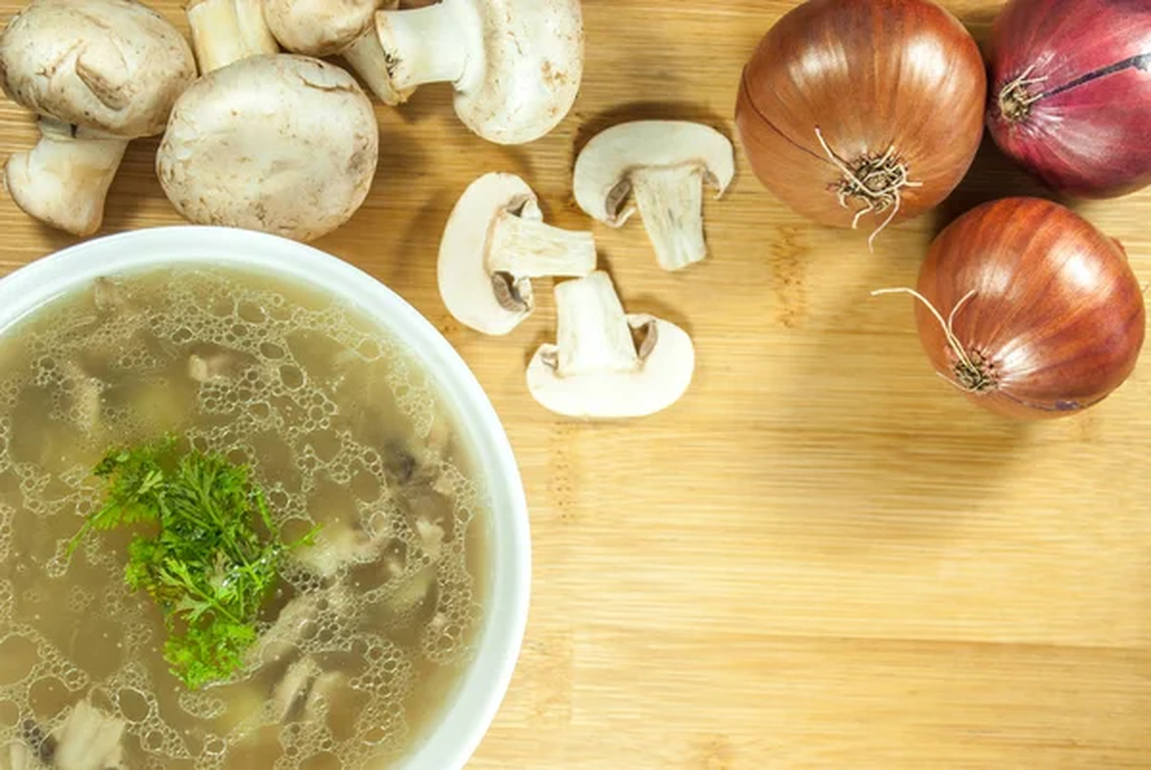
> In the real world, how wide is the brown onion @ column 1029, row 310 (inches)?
approximately 2.6 in
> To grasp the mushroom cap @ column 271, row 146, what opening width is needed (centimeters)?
approximately 6.2 cm
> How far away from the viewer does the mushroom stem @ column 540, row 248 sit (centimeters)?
approximately 54.1 cm
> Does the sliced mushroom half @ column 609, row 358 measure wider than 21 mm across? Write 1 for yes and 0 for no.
1
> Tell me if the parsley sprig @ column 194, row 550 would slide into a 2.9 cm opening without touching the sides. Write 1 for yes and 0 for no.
0
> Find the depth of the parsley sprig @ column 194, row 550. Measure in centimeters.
approximately 48.3 cm
